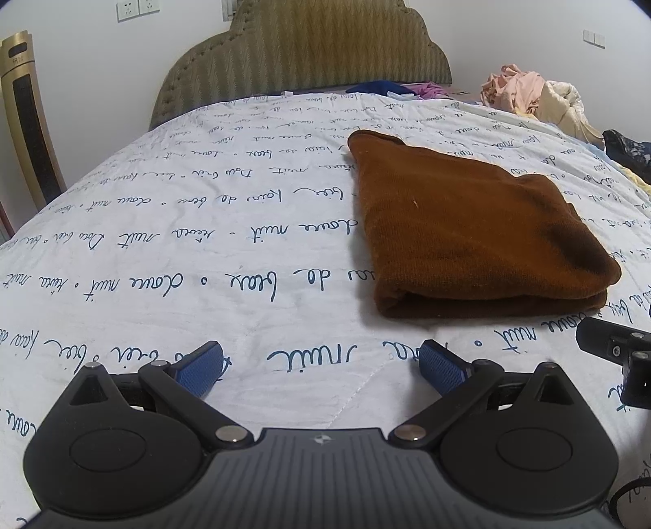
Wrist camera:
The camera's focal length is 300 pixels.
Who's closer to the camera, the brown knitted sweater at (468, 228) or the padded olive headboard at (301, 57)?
the brown knitted sweater
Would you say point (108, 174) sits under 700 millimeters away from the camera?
yes
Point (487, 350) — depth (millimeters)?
about 157 millimeters
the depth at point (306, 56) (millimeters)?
about 1181 millimeters
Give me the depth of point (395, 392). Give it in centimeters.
about 13.9 centimeters
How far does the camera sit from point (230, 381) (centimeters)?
about 14.6 centimeters
